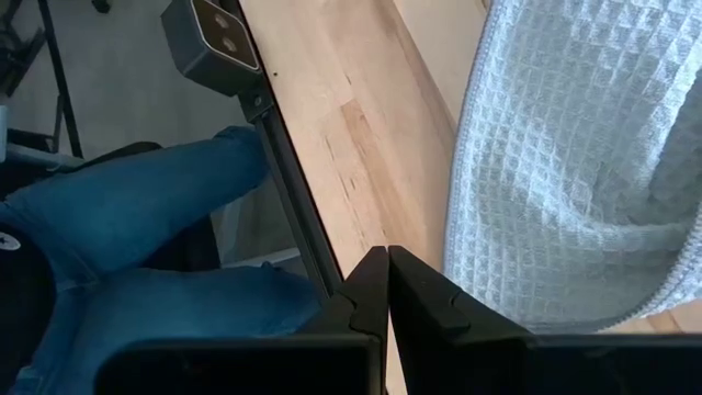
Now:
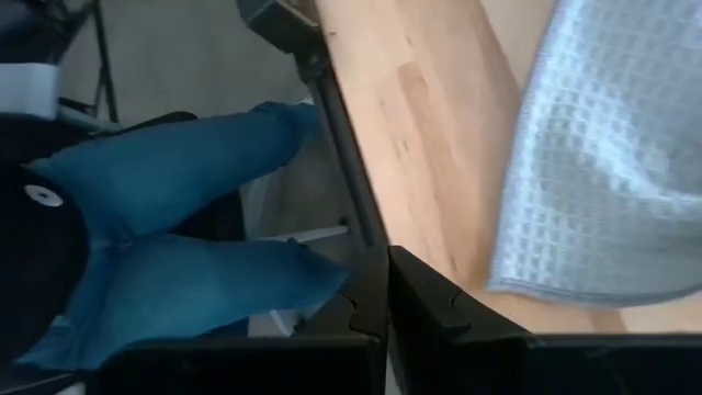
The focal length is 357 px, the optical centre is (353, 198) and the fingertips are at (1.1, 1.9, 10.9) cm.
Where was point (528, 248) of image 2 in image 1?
[475, 280]
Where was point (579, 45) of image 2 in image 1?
[504, 83]
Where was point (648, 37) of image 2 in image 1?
[563, 77]
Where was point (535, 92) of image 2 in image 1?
[469, 129]
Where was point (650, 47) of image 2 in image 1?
[566, 85]
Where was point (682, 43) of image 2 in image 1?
[592, 82]
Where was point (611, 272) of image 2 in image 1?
[550, 301]
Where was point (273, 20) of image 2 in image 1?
[211, 68]
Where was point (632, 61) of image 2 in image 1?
[553, 97]
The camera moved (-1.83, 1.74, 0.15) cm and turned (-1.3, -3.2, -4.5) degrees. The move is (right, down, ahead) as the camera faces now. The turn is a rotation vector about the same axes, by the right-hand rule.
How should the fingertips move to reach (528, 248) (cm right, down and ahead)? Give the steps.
In image 1: (475, 280)
Lens distortion: small
Corrected for the turn = (475, 280) rotated by (1.3, 3.2, 4.5) degrees = (490, 283)
Parallax in x = 490 - 528 = -38 px
Pixels from centre = 490 - 353 = 137 px
Depth = (focal length * move right - pixels from centre * move ahead) / parallax = (357 * (-1.83) - 137 * 0.15) / (-38) = (-653.31 - 20.55) / (-38) = -673.86 / (-38) = 17.7 cm
Right of the camera = (x - centre x) * depth / focal length = (528 - 353) * 17.7 / 357 = 8.7 cm
Down from the camera = (y - centre y) * depth / focal length = (248 - 198) * 17.7 / 357 = 2.5 cm
From the fingertips = (right, down, depth) - fingertips = (8.7, 2.5, 17.7) - (1.1, 1.9, 10.9) = (7.6, 0.6, 6.8) cm
Between the fingers? no
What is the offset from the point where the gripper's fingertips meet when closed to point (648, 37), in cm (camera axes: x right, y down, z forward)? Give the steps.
In image 1: (563, 77)
Lens distortion: small
Corrected for the turn = (563, 77) rotated by (1.3, 3.2, 4.5) degrees = (602, 82)
Parallax in x = 602 - 648 = -46 px
Pixels from centre = 602 - 353 = 249 px
Depth = (focal length * move right - pixels from centre * move ahead) / parallax = (357 * (-1.83) - 249 * 0.15) / (-46) = (-653.31 - 37.35) / (-46) = -690.66 / (-46) = 15.0 cm
Right of the camera: about 12.6 cm
Down from the camera: about -6.9 cm
From the fingertips = (right, down, depth) - fingertips = (12.6, -6.9, 15.0) - (1.1, 1.9, 10.9) = (11.5, -8.8, 4.1) cm
Between the fingers? no
